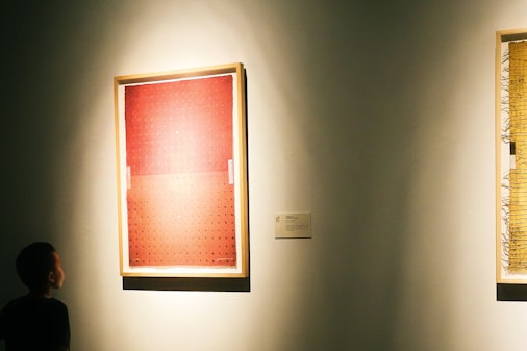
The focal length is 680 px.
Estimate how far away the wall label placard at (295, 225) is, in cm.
306.4
